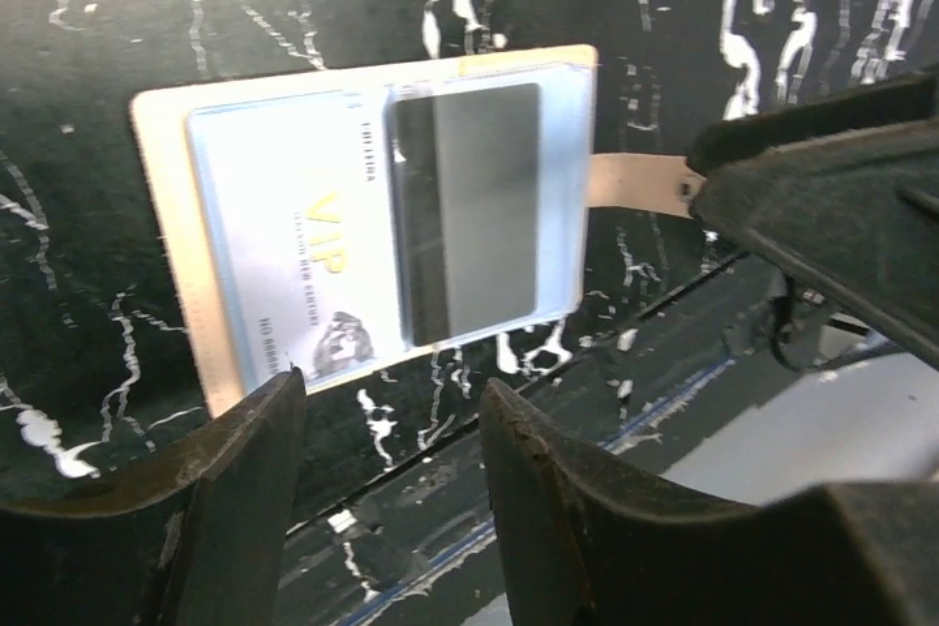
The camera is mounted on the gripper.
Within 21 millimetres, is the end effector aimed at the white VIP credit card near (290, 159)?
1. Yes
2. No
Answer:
2. No
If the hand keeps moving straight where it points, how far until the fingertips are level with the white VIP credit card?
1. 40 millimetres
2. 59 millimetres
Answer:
2. 59 millimetres
